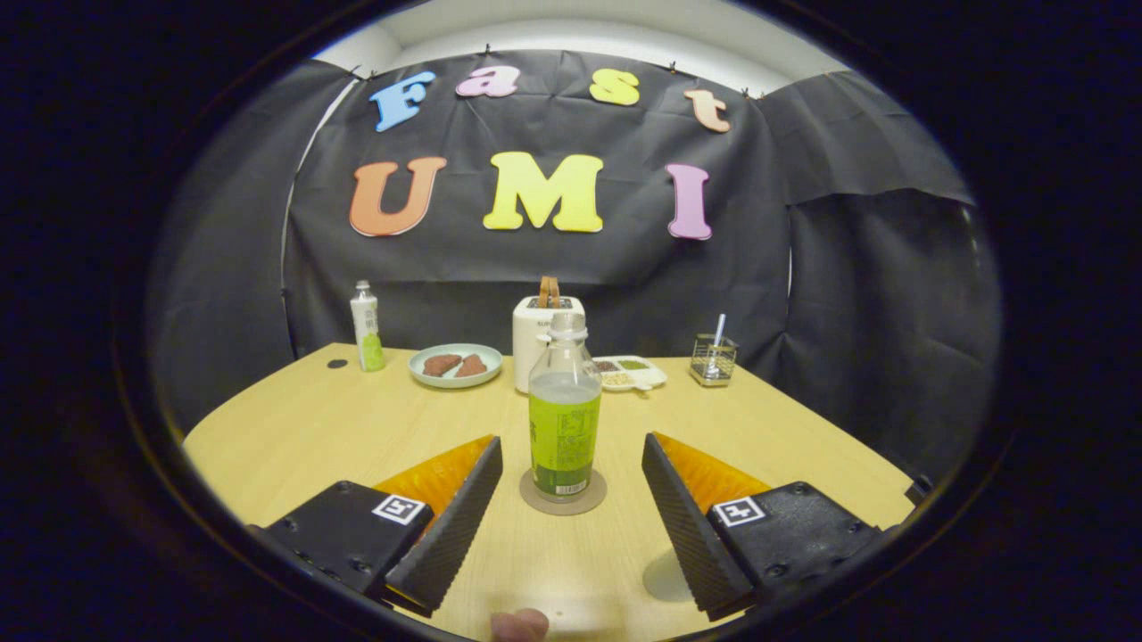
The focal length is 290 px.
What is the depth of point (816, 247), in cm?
69.2
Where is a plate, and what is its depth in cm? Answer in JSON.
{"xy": [453, 349], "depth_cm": 64.5}
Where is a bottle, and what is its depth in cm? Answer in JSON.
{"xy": [565, 384], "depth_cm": 21.5}
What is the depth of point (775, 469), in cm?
25.5
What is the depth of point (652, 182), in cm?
72.0
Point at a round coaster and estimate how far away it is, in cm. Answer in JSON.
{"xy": [584, 502], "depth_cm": 23.8}
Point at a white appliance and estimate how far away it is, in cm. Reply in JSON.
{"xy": [529, 317], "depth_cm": 45.2}
